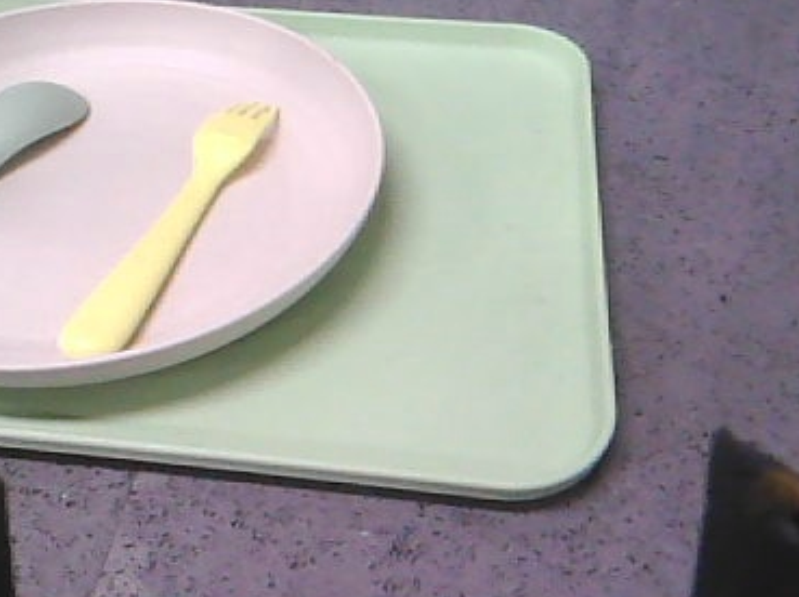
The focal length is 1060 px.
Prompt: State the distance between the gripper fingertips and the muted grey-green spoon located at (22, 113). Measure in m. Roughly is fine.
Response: 0.36 m

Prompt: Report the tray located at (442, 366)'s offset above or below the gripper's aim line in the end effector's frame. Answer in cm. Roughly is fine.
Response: 9 cm down

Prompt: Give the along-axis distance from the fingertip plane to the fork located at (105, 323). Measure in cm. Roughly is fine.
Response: 23 cm

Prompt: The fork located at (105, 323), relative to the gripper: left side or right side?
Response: Left

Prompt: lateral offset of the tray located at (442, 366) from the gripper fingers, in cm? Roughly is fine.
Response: 3 cm right

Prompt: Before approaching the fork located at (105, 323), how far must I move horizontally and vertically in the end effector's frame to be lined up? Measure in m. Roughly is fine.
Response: 0.08 m left, 0.08 m down

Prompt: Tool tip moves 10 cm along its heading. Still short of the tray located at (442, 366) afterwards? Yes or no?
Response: Yes

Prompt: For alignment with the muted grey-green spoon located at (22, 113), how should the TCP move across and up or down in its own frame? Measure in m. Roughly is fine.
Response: 0.13 m left, 0.03 m down

